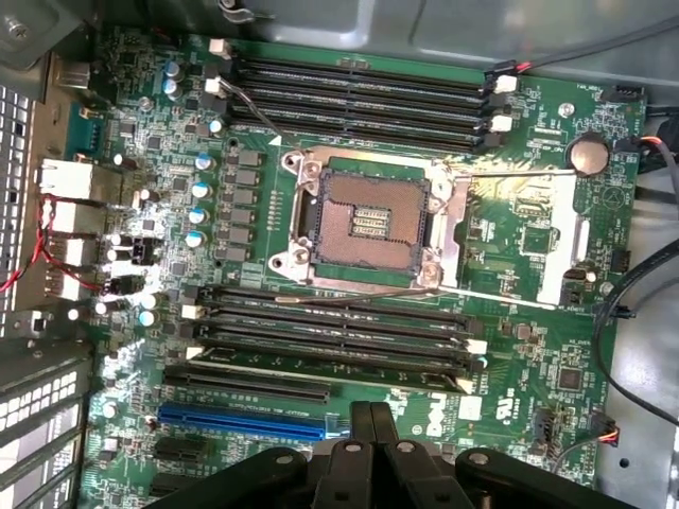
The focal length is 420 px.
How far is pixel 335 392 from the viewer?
0.754 ft

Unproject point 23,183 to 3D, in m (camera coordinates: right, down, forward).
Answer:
(-0.146, -0.035, 0.191)

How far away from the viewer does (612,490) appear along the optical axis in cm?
24.2

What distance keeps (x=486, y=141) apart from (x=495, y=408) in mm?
144

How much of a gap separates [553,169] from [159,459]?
0.873 feet

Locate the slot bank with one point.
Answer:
(329, 317)

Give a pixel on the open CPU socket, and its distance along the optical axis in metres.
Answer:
[365,217], 0.228 metres

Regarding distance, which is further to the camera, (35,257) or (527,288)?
(527,288)

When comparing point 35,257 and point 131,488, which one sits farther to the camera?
point 131,488

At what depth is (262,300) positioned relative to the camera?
0.746ft

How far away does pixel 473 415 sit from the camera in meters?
0.230

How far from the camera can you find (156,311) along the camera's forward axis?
229mm

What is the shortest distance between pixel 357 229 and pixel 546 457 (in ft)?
0.540

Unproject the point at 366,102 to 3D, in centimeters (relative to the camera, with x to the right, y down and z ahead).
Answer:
(1.5, -8.5, 22.6)

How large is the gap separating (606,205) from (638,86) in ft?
0.213

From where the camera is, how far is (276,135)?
0.228m

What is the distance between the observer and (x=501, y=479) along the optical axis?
92mm

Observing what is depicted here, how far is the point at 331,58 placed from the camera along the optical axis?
226mm
